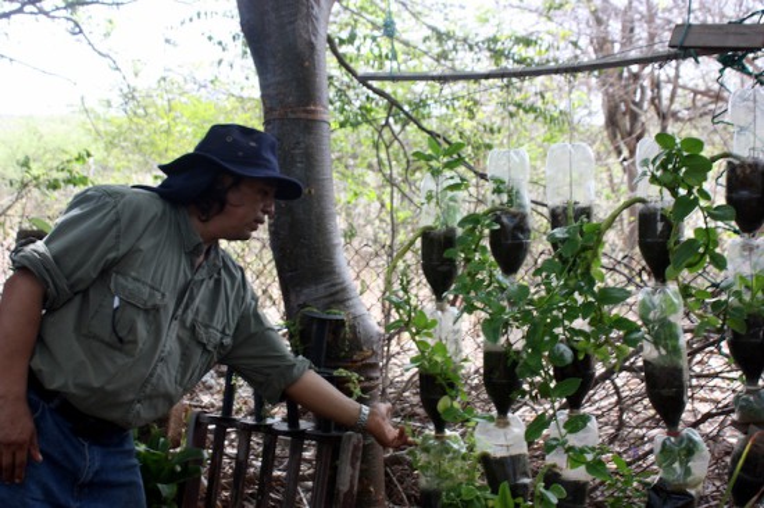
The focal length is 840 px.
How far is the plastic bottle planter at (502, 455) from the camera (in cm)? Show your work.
Edge pixels: (508, 414), (518, 496)
Actual size: about 23.4 cm
Size in the image = sqrt((518 - 508)^2 + (496 - 414)^2) = 83 px
Distance = focal length * actual size / size in the image = 840 * 23.4 / 83 = 236.8 cm
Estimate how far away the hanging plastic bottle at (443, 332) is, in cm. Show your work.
Edge pixels: (438, 302), (458, 361)
Actual size: about 18.4 cm
Size in the image = sqrt((458 - 438)^2 + (361 - 302)^2) = 62 px
Distance = focal length * actual size / size in the image = 840 * 18.4 / 62 = 249.3 cm
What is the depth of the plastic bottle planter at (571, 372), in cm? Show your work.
Edge pixels: (573, 349), (573, 411)
Actual size: about 16.4 cm
Size in the image = 411 - 349 = 62 px
Distance = focal length * actual size / size in the image = 840 * 16.4 / 62 = 222.2 cm
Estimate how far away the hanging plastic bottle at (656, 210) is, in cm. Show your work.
Edge pixels: (651, 138), (658, 283)
Actual size: about 35.7 cm
Size in the image = sqrt((658 - 651)^2 + (283 - 138)^2) = 145 px
Distance = focal length * actual size / size in the image = 840 * 35.7 / 145 = 206.8 cm
